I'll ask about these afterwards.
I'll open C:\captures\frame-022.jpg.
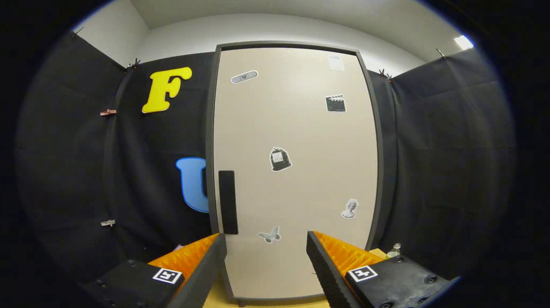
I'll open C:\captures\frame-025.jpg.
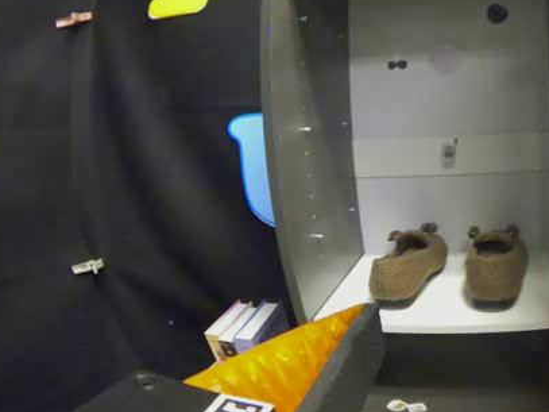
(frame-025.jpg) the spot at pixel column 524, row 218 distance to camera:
65.1 cm
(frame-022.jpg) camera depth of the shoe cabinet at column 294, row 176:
34.7 cm
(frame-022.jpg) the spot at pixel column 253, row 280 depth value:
33.2 cm
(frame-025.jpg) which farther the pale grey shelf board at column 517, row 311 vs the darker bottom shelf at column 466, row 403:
The darker bottom shelf
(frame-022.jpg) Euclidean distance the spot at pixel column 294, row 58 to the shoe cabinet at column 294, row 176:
31.9 cm
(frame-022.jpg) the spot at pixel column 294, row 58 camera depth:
36.2 cm
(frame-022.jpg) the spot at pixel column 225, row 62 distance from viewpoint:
36.0 cm
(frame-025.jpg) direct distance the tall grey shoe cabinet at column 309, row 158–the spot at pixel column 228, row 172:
49.4 cm
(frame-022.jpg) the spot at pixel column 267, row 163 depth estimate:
34.8 cm
